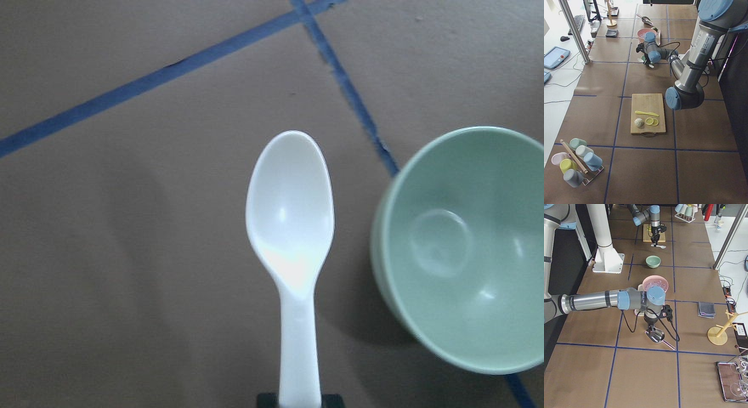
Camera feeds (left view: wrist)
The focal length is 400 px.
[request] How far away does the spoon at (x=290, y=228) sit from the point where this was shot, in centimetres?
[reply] ~18.7 centimetres
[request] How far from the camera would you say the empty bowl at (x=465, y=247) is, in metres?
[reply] ~0.277 metres
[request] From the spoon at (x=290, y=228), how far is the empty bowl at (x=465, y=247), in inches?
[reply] ~6.2 inches
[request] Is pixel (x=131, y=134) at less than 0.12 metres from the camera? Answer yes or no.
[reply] No
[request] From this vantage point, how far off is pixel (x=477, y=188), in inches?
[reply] ~10.6 inches
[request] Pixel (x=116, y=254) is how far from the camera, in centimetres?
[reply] ~24.5 centimetres
